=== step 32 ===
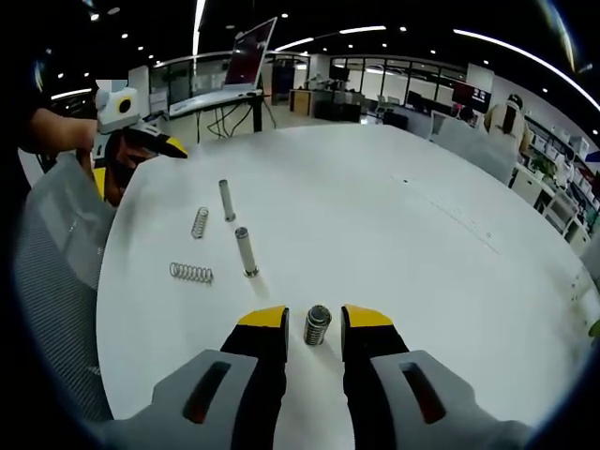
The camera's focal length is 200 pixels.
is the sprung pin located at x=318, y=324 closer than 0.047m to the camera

No.

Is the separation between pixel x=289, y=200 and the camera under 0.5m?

Yes.

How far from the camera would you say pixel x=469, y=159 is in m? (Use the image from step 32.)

0.699m, roughly.

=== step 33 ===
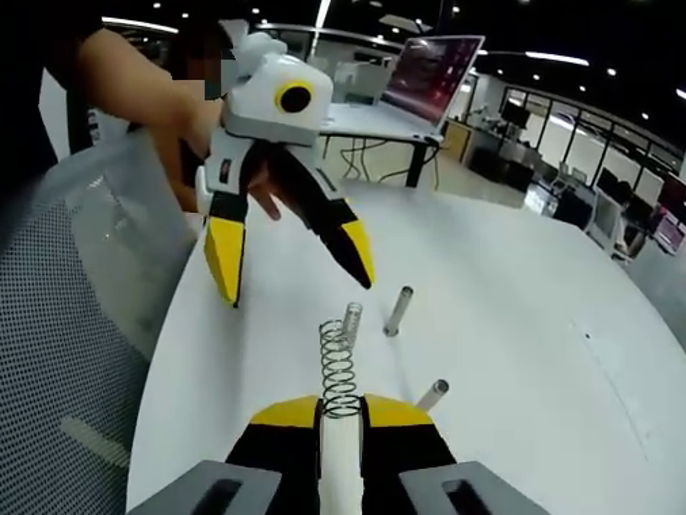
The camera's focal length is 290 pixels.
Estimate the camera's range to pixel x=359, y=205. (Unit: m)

I'd estimate 0.546m.

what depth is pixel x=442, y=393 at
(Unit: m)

Its depth is about 0.177m.

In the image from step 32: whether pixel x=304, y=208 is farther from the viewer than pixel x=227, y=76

No.

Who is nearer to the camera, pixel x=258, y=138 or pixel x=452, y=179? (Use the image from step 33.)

It's pixel x=258, y=138.

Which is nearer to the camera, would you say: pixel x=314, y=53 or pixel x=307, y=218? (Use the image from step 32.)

Pixel x=307, y=218 is closest.

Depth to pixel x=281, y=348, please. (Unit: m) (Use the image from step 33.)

The depth is 0.250m.

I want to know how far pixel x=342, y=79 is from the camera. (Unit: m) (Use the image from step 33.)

Close to 4.612m.

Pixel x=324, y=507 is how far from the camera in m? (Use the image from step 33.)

Its depth is about 0.140m.

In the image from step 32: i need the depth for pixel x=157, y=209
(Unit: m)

Somewhere near 0.278m.

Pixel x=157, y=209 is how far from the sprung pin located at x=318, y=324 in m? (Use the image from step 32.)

I'd say 0.326m.

